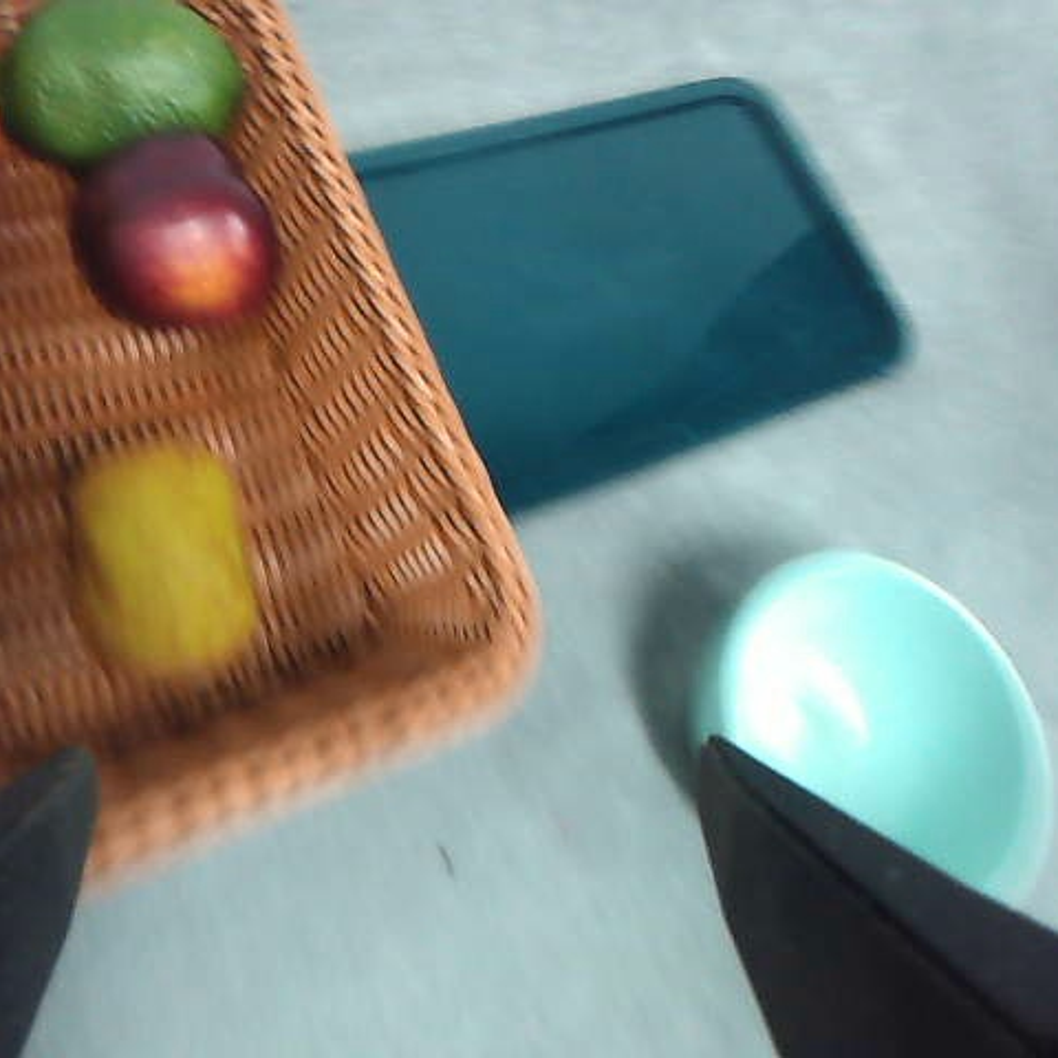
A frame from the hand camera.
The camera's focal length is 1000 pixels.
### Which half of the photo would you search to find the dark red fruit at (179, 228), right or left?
left

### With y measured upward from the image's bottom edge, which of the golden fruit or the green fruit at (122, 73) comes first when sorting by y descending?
the green fruit

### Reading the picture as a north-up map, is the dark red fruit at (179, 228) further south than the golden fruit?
no

